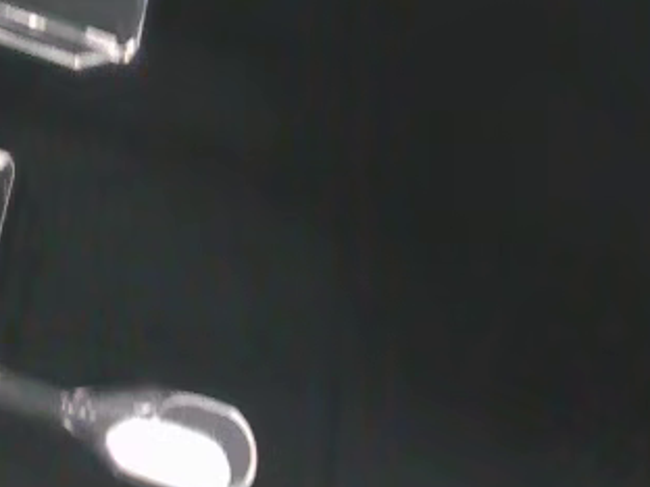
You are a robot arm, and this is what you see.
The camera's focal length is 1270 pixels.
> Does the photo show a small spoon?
yes
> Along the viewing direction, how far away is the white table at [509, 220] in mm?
can't see any white table
